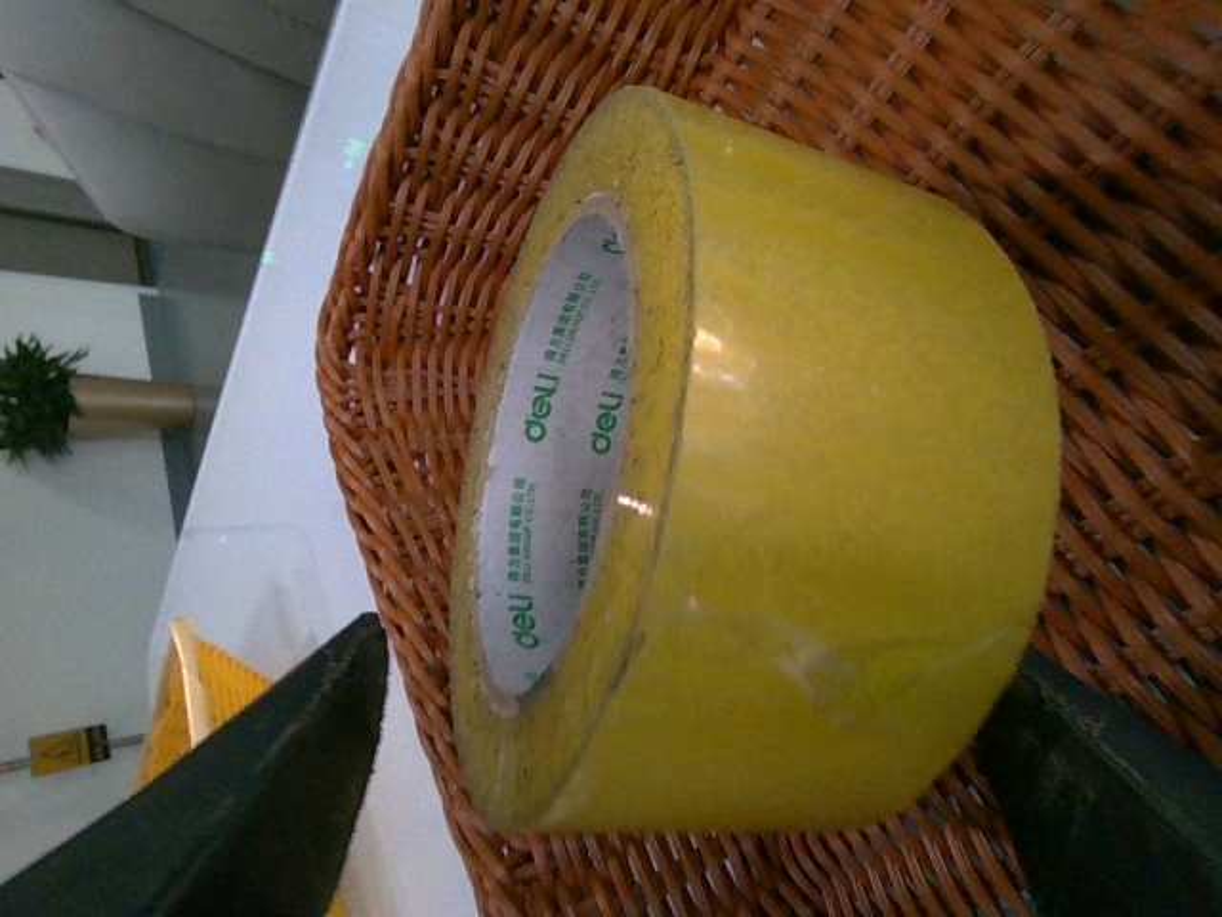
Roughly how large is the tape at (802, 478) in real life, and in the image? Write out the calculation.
Physical size ≈ 8.0 cm
Opposite edges: (709, 832), (811, 152)
Size in pixels = √((811 − 709)² + (832 − 152)²) = 688 px
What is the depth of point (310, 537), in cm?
42.8
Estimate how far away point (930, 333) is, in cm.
7.7
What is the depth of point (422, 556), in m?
0.20
